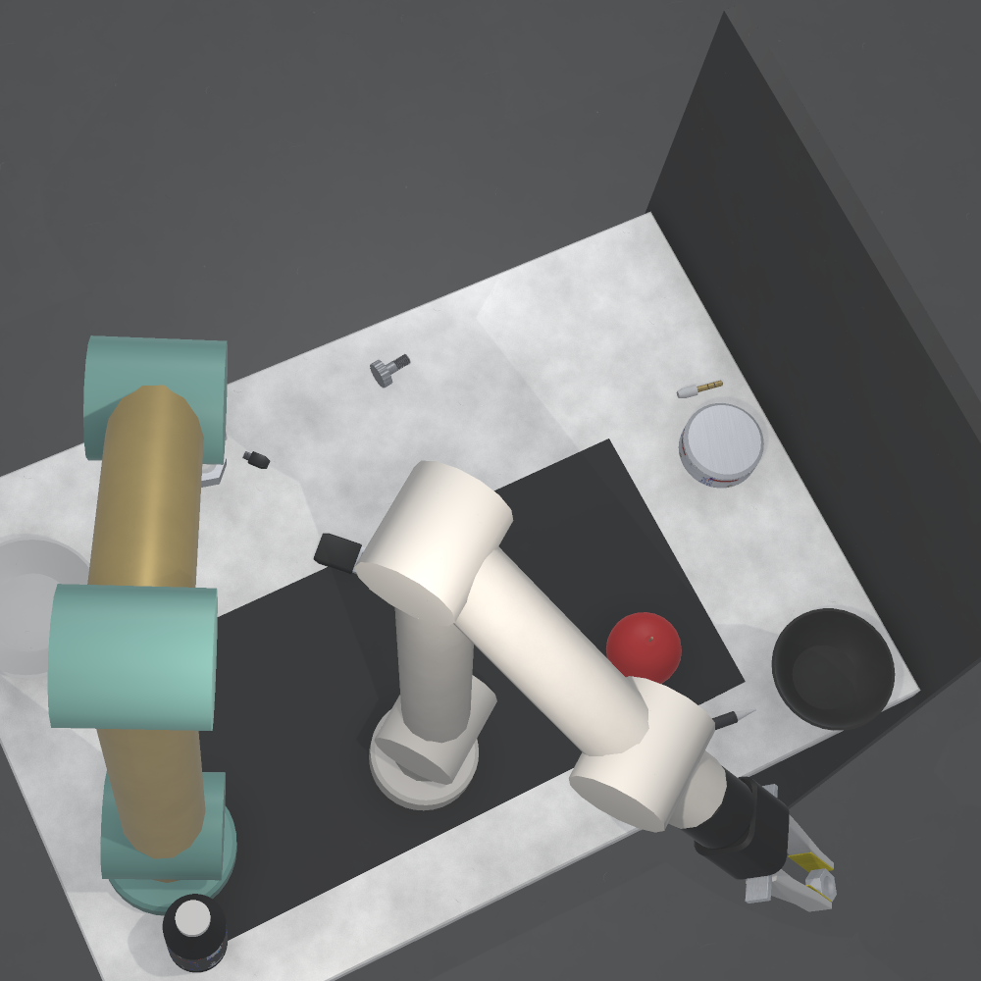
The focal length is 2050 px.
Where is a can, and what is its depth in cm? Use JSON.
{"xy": [721, 445], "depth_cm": 212.0}
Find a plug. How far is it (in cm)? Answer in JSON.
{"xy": [338, 553], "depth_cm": 206.3}
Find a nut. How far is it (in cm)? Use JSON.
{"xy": [822, 882], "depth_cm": 169.3}
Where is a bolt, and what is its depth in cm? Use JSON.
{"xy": [387, 370], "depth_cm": 211.6}
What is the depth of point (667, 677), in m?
2.022
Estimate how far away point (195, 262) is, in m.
2.940
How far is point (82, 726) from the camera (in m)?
1.345
